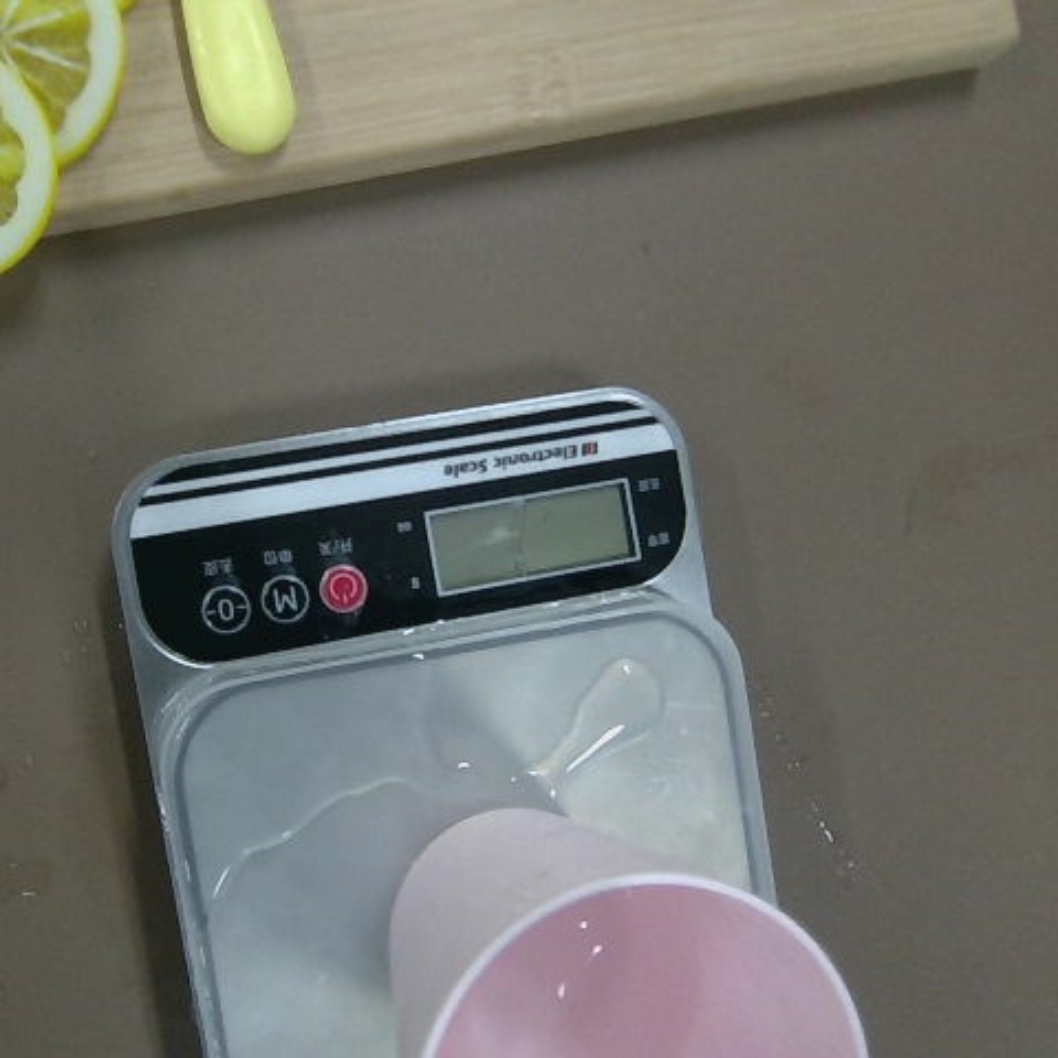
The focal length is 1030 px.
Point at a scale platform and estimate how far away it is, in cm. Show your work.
Pixel: (411, 627)
Edge pixels: (154, 781), (742, 673)
Size in pixels = sqrt((742 - 154)^2 + (781 - 673)^2) = 598 px
Actual size: about 14.3 cm
Depth = focal length * actual size / size in pixels = 1030 * 14.3 / 598 = 24.6 cm
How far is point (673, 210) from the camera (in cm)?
28.8
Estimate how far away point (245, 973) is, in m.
0.23
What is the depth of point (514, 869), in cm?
18.5
